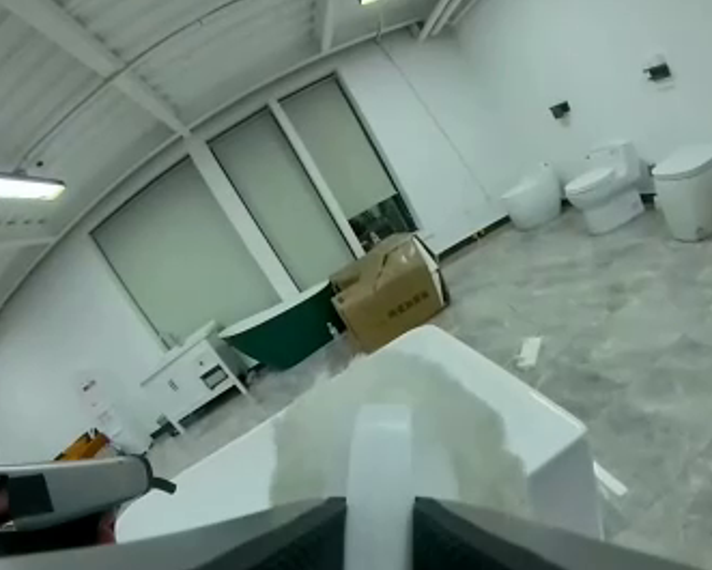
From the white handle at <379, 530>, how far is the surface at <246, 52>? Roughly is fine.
Approximately 3.9 meters.
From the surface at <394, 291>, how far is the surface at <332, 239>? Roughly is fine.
Approximately 1.8 meters.
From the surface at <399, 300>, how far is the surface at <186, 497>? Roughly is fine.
Approximately 1.9 meters.
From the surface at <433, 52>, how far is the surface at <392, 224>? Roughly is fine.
Approximately 2.3 meters.
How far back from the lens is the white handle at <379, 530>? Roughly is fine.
Approximately 0.1 meters.
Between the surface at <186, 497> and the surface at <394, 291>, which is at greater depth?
The surface at <394, 291>.
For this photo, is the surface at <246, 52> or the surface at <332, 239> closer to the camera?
The surface at <246, 52>.
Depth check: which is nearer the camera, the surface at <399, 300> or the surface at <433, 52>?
The surface at <399, 300>.
